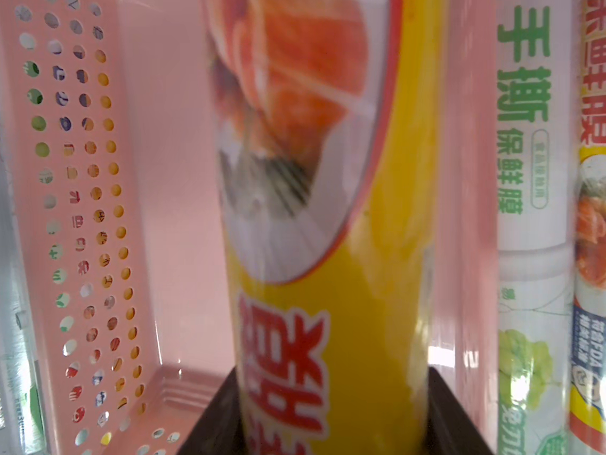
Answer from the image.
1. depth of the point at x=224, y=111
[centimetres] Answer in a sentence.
Measured from the camera, the point at x=224, y=111 is 6.3cm away.
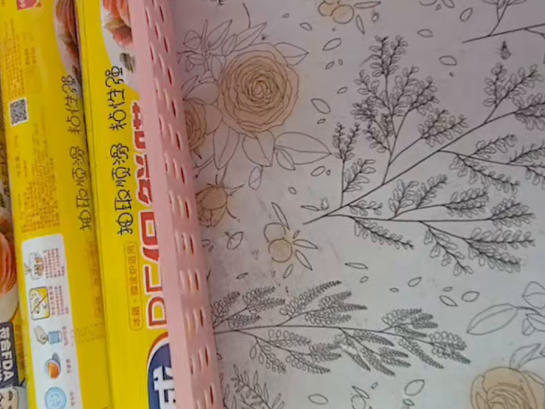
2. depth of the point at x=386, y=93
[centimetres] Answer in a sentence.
Measured from the camera, the point at x=386, y=93 is 26.6cm away.
